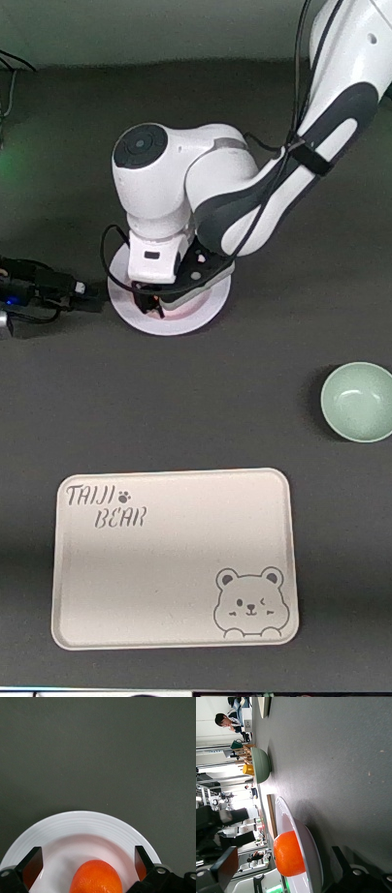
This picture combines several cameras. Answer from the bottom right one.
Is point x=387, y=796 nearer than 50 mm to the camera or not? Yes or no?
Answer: no
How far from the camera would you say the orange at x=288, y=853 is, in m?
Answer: 0.212 m
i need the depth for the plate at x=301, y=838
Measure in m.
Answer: 0.184 m
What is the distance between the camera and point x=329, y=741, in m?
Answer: 0.150 m
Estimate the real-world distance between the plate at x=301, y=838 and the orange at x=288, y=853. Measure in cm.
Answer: 4.3 cm
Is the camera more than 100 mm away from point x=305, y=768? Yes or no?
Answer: yes
